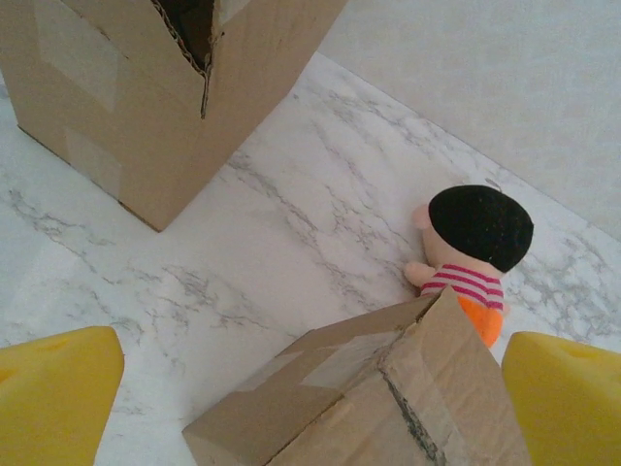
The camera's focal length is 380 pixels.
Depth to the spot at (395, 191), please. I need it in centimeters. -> The spot at (395, 191) sits about 44.8 centimeters away.
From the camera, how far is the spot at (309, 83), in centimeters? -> I'd estimate 45.0 centimeters.
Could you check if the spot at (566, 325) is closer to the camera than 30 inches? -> yes
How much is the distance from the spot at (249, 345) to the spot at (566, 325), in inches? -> 17.0 inches or so.
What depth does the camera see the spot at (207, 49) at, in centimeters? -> About 14.8 centimeters.
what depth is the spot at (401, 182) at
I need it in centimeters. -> I'd estimate 45.8 centimeters.
